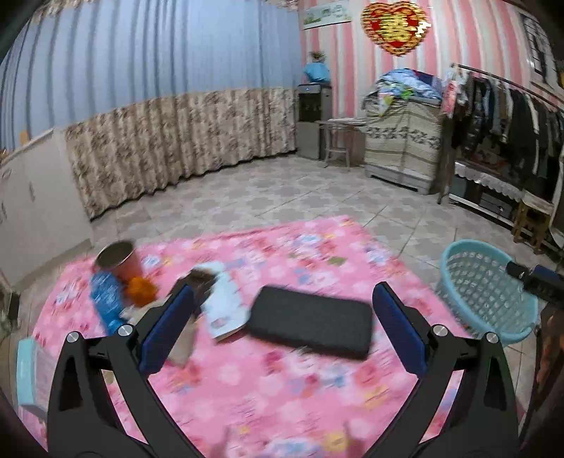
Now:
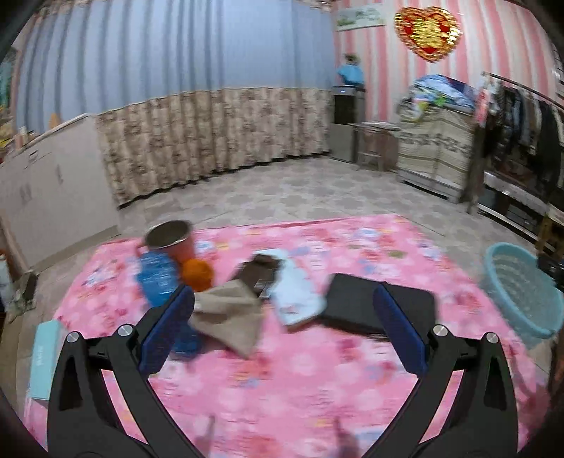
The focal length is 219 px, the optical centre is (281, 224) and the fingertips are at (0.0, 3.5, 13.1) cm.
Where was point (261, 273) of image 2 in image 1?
[196, 288]
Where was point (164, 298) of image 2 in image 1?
[112, 315]
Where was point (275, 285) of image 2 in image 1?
[208, 299]
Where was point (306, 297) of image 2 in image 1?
[233, 310]
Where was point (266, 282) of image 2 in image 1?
[201, 295]
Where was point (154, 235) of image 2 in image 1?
[103, 256]
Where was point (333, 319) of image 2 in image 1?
[260, 332]
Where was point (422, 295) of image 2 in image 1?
[357, 306]
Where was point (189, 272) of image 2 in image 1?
[135, 289]
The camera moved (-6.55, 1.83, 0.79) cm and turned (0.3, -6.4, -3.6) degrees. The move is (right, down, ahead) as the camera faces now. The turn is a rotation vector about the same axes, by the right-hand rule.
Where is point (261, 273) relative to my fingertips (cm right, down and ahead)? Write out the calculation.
In image 1: (196, 288)
Lens distortion: too large to triangulate
Depth ≈ 27.2 cm
Right of the camera ≈ -2.6 cm
Down from the camera ≈ 6.3 cm
Offset = (right, down, depth) - fingertips = (-2.6, 6.3, 27.2) - (0.0, 3.5, 13.1) = (-2.6, 2.8, 14.1) cm
Would the fingertips close on that exact spot? no
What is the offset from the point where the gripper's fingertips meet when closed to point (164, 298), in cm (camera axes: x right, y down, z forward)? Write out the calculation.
In image 1: (112, 315)
Lens distortion: too large to triangulate
Depth ≈ 19.9 cm
Right of the camera ≈ -12.5 cm
Down from the camera ≈ 7.9 cm
Offset = (right, down, depth) - fingertips = (-12.5, 7.9, 19.9) - (0.0, 3.5, 13.1) = (-12.5, 4.4, 6.8) cm
Would the fingertips close on that exact spot? no
